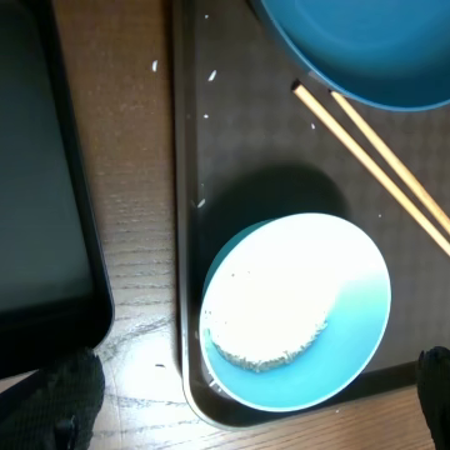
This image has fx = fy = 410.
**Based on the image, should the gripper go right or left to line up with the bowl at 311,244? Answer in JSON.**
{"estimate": "right"}

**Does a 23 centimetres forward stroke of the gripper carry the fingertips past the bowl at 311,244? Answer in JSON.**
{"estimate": true}

